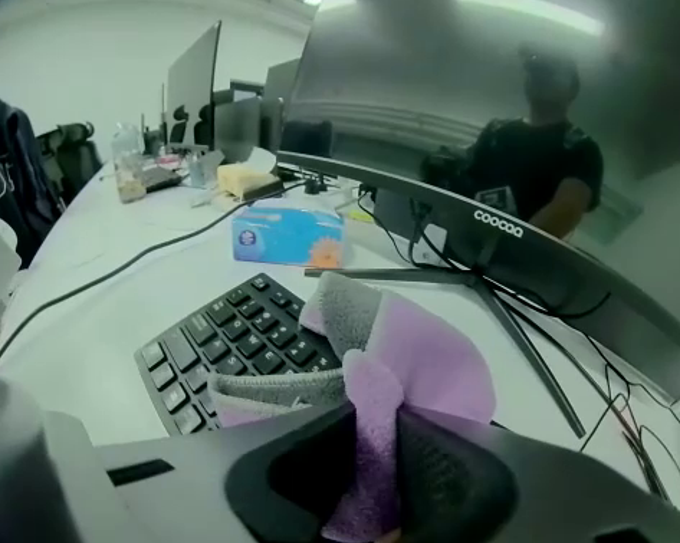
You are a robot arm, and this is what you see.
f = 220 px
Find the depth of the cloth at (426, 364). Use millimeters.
105mm.

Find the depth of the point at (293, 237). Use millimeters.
264mm.

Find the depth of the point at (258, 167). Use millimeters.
550mm.

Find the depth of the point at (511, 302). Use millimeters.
253mm.

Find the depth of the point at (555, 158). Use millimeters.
114mm.

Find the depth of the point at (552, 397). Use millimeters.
130mm.

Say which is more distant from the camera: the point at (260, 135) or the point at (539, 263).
The point at (260, 135).

